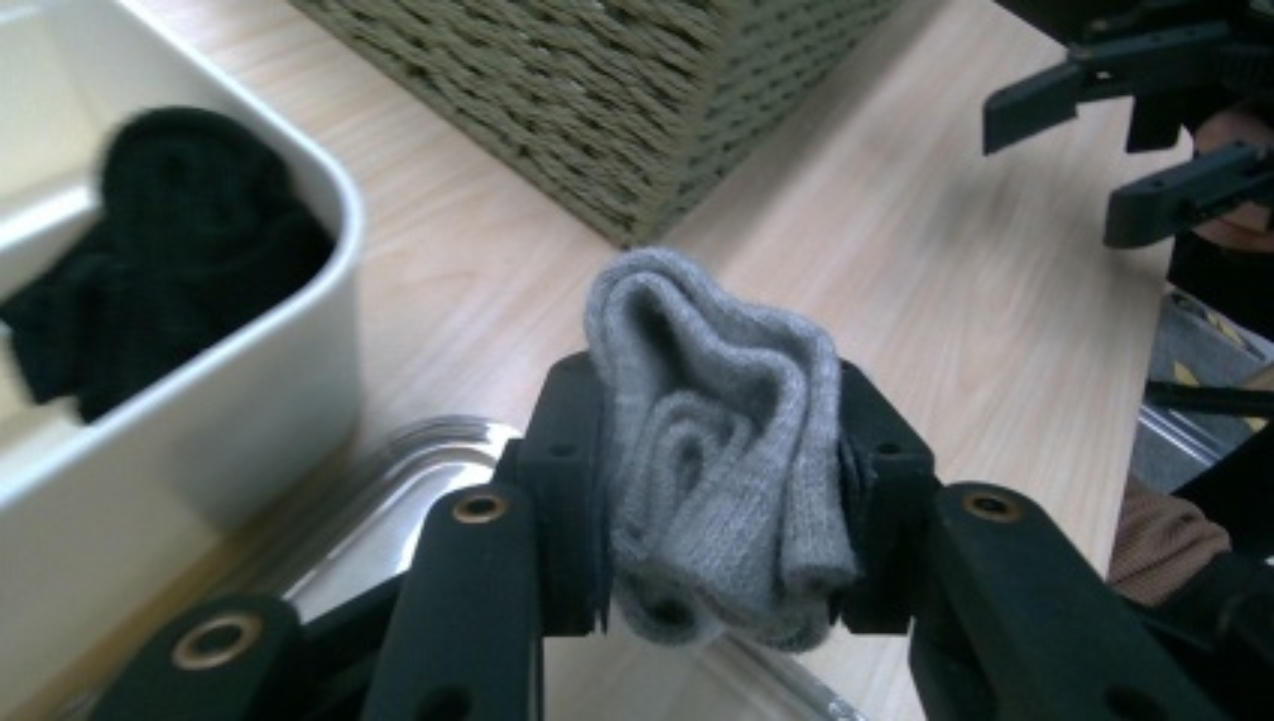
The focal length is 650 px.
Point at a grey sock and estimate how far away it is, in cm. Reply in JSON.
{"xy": [719, 368], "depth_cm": 9.4}
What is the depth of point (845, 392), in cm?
9.2
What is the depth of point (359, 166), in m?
0.230
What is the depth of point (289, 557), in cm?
16.1
